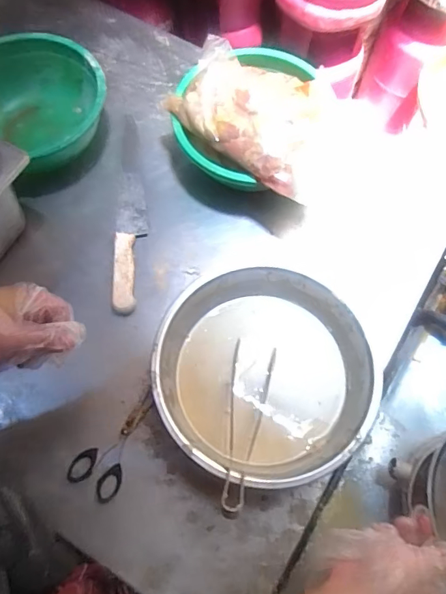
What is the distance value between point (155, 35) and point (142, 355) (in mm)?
684

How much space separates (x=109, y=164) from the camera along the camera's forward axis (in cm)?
79.3

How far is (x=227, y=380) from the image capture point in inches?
24.34

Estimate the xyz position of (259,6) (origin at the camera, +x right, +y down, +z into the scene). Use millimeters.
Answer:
(119, -938, 1481)

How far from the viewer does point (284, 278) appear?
61.0cm

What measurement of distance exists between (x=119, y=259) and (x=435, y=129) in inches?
46.95

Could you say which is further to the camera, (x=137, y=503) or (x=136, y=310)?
(x=136, y=310)

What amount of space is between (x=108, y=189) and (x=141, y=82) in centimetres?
26.1

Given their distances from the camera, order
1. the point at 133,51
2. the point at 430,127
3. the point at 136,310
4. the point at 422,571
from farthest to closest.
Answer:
the point at 430,127
the point at 133,51
the point at 136,310
the point at 422,571

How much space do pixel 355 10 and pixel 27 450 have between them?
1.33 meters

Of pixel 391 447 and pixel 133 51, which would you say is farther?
pixel 133 51

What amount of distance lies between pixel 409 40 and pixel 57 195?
54.45 inches

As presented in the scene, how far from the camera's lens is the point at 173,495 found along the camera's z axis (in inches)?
23.96

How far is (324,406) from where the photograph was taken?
0.62m

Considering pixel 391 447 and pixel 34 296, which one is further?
pixel 391 447

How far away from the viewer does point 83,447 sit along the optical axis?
627 mm

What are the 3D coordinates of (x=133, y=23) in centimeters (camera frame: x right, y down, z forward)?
(-18.9, -58.2, 97.6)

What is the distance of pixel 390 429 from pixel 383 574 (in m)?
0.26

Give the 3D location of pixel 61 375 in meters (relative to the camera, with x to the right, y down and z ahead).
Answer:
(-0.237, 0.115, 0.673)

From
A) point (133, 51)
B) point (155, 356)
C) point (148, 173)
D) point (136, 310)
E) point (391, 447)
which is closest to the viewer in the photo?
point (155, 356)

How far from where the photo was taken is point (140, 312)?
70.5cm

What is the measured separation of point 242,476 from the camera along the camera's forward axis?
0.51 meters

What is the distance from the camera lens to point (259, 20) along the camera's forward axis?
60.12 inches
